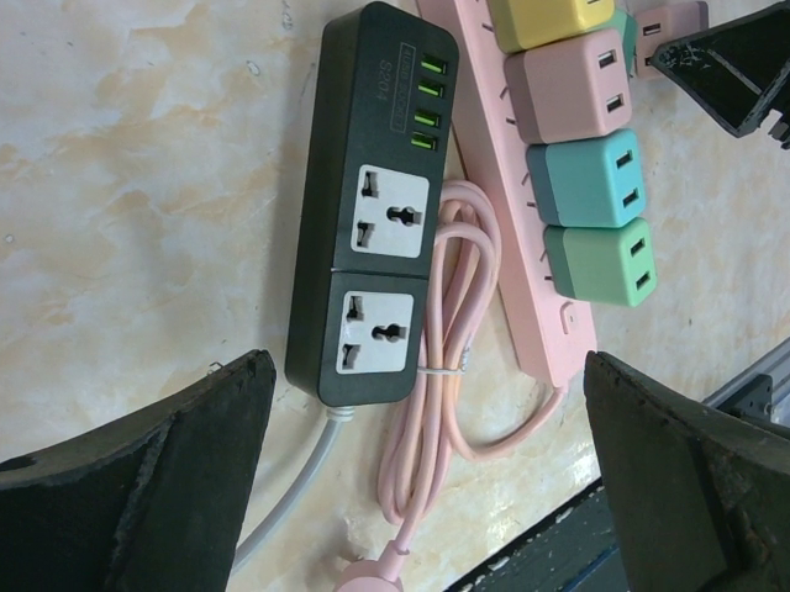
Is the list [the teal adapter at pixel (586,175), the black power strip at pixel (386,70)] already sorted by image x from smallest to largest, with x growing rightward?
no
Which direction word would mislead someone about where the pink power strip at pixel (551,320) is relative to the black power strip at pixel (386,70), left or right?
left
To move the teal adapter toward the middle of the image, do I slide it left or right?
left
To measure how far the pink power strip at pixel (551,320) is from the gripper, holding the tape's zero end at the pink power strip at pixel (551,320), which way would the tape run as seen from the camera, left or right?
left
